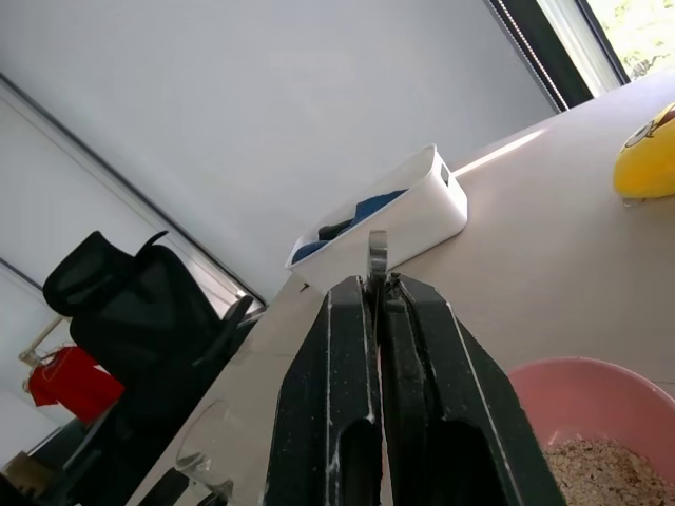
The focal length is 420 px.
In this picture, how far from the camera is point x=553, y=438?
A: 33 centimetres
B: 21 centimetres
Answer: B: 21 centimetres
Compare point x=446, y=378 with point x=620, y=185: which one is closer to the camera?
A: point x=620, y=185
B: point x=446, y=378
Answer: B: point x=446, y=378
Which object has the greater depth, point x=467, y=179 or point x=448, y=258?
A: point x=467, y=179
B: point x=448, y=258
Answer: A: point x=467, y=179
what is distance of point x=445, y=213 to the camera
A: 15 centimetres
B: 26 centimetres
C: 46 centimetres
Answer: C: 46 centimetres
How far does the camera sit from point x=443, y=250?
A: 24 centimetres
B: 49 centimetres
C: 12 centimetres
Answer: B: 49 centimetres
what is distance between point x=467, y=179 and point x=620, y=185
A: 28 centimetres
B: 18 centimetres
Answer: A: 28 centimetres
